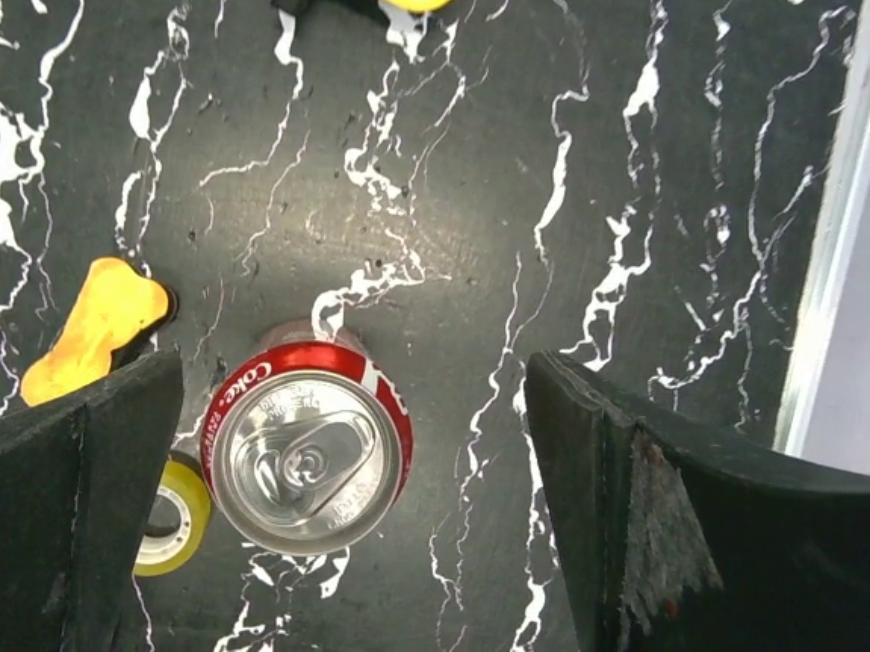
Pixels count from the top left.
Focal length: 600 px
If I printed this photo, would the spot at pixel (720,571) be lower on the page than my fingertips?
Yes.
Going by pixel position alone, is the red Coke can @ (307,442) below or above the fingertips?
In the picture, the red Coke can @ (307,442) is below the fingertips.
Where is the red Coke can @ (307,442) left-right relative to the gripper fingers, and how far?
It comes to 1.4 centimetres left.
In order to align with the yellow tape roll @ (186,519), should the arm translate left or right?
Left!
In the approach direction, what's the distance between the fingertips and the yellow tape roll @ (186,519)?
The yellow tape roll @ (186,519) is 0.9 centimetres ahead.
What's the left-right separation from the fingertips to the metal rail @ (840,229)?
Close to 25.4 centimetres right.
